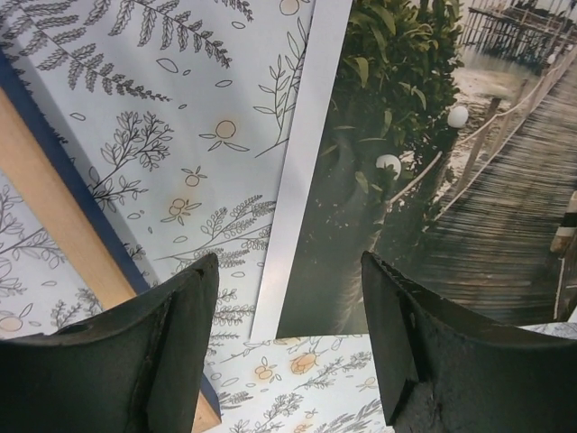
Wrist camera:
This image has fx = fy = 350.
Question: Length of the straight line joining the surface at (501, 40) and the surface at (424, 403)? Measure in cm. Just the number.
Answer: 17.6

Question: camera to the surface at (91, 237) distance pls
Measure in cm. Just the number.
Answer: 13.7

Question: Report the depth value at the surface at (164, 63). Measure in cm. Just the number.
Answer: 13.7

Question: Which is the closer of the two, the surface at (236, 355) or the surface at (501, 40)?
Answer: surface at (501, 40)

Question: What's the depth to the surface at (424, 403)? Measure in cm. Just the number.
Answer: 7.9

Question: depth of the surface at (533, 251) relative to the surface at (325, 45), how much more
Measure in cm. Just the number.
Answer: 9.7

